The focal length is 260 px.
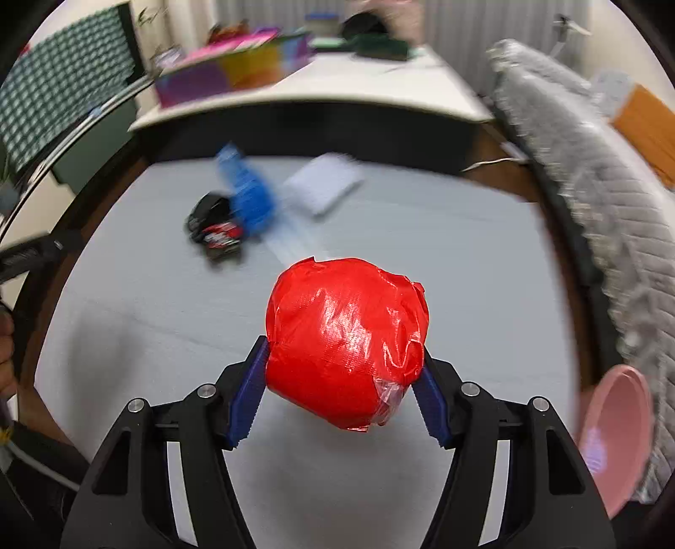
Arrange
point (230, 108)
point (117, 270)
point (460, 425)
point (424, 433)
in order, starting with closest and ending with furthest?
point (460, 425)
point (424, 433)
point (117, 270)
point (230, 108)

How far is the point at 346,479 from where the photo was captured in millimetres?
148

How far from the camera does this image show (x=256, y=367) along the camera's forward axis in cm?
9.2

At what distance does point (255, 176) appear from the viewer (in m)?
0.24

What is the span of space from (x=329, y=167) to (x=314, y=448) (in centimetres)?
28.3

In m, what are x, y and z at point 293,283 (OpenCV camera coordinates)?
(-0.019, 0.003, 0.113)

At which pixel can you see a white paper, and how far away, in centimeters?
(325, 183), 27.2 centimeters

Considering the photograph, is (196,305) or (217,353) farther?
(196,305)

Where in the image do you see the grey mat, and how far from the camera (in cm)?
[148, 321], 21.7 cm

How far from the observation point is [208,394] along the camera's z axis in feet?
0.23

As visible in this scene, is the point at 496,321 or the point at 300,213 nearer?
the point at 496,321

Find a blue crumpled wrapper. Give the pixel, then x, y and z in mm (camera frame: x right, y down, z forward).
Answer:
(249,194), at (-85, -81, 232)

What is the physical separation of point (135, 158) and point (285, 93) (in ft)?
4.74

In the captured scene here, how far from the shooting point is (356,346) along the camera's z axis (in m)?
0.09

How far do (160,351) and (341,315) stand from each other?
207 mm

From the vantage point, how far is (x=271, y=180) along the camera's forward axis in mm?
318

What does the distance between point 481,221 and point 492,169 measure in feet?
2.75

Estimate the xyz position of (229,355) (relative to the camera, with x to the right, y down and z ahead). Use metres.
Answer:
(-0.093, 0.067, 0.202)

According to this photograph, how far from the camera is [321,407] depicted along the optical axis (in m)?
0.09

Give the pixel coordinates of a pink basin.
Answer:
(616, 435)

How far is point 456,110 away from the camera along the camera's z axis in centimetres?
24.8

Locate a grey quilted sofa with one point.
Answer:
[591,168]
